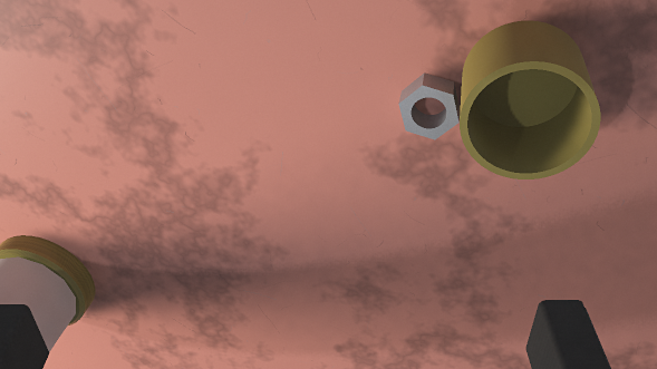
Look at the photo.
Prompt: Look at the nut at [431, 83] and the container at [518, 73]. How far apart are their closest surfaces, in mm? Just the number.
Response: 4

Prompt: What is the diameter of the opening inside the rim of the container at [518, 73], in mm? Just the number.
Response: 60

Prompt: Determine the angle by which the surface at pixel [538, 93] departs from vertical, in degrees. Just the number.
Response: 90

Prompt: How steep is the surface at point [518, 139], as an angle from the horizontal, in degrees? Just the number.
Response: 90

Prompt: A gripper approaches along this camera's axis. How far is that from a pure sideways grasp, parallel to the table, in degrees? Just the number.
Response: 53

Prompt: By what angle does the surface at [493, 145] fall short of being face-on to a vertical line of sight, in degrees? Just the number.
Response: 90

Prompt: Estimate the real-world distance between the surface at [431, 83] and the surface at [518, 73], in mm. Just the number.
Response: 49

